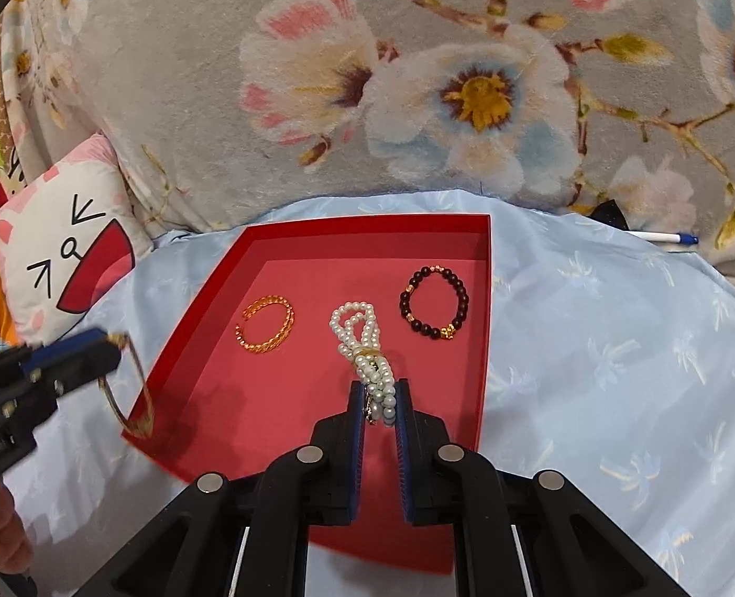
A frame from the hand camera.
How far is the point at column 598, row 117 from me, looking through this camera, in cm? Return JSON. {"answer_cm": 21.1}
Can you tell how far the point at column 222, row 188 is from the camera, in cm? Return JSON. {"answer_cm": 43.5}
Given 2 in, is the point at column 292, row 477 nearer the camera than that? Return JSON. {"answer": false}
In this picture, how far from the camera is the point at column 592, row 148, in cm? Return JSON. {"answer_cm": 24.1}
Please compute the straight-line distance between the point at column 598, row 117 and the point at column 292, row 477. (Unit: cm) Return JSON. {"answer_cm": 34.8}
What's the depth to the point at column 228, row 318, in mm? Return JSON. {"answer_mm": 299}
